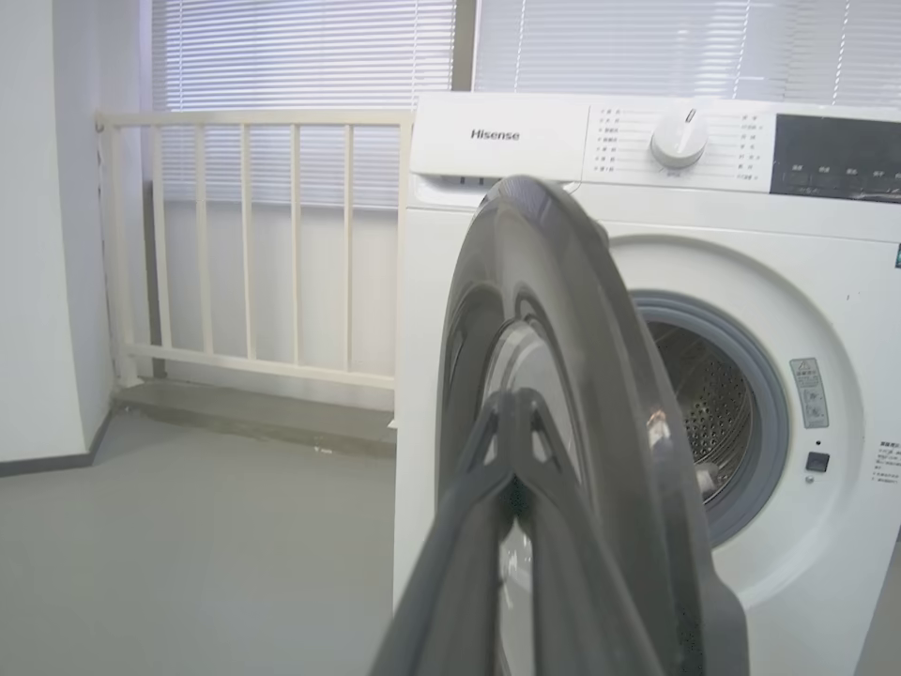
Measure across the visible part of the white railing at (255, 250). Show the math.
Actual size ≈ 82.5 cm
Endpoints: (255, 111), (255, 372)
Apparent size = 372 - 111 = 261 px
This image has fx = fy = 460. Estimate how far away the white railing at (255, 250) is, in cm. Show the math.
Distance from the camera = focal length · actual size / apparent size = 460 · 82.5 / 261 = 145.4 cm
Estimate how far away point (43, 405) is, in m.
1.212
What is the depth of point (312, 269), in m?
1.435
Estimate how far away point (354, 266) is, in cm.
140.1
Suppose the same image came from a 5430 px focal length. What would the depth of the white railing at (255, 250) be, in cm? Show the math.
Distance from the camera = focal length · actual size / apparent size = 5430 · 82.5 / 261 = 1716.4 cm
